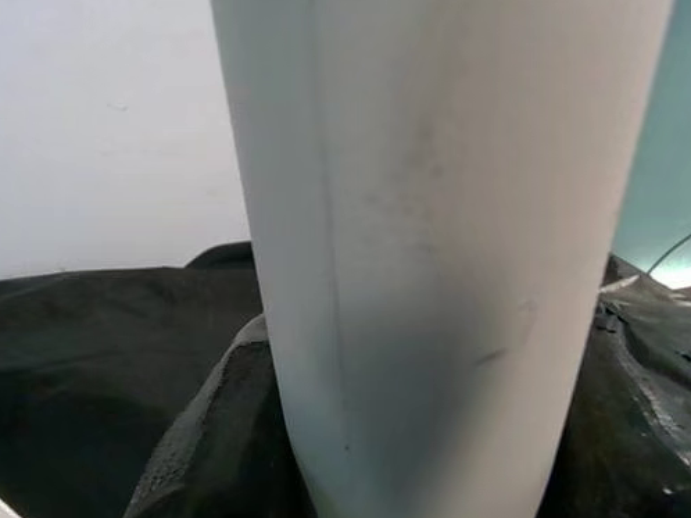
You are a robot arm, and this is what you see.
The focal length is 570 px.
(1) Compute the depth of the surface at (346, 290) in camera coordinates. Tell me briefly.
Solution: Somewhere near 5.6 cm.
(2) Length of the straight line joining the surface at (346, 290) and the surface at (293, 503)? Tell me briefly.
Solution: Just about 2.8 cm.
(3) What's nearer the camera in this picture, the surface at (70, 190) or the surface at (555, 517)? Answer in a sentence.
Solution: The surface at (555, 517) is closest.
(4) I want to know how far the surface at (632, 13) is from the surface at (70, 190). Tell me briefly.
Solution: approx 51.3 cm
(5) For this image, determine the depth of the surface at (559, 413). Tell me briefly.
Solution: About 6.0 cm.
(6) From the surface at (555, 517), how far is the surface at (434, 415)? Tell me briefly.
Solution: Approximately 2.3 cm.
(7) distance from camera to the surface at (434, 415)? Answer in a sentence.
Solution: It's roughly 5.6 cm from the lens.
